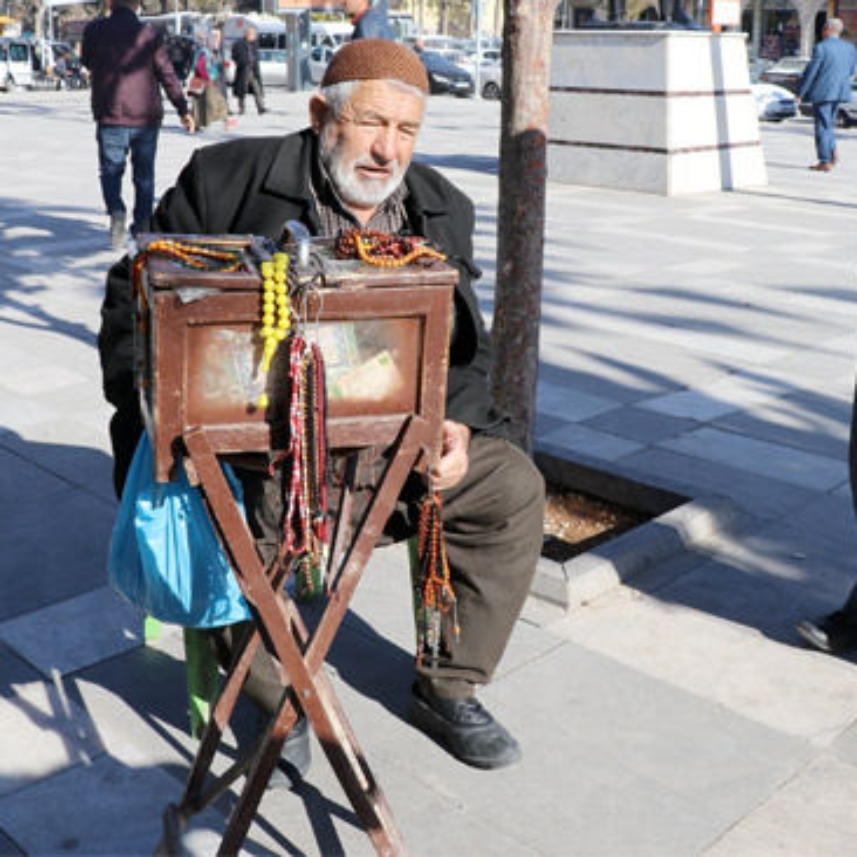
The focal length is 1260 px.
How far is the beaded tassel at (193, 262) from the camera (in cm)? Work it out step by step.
Edge pixels: (136, 348), (241, 256)
Physical span ≈ 22.9 cm
Span in the image = √((241 − 136)² + (348 − 256)²) = 140 px
Depth = focal length × physical span ÷ span in the image = 1260 × 22.9 ÷ 140 = 206.1 cm
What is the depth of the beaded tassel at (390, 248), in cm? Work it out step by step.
Edge pixels: (334, 243), (446, 258)
Physical span ≈ 19.8 cm
Span in the image = √((446 − 334)² + (258 − 243)²) = 113 px
Depth = focal length × physical span ÷ span in the image = 1260 × 19.8 ÷ 113 = 220.8 cm
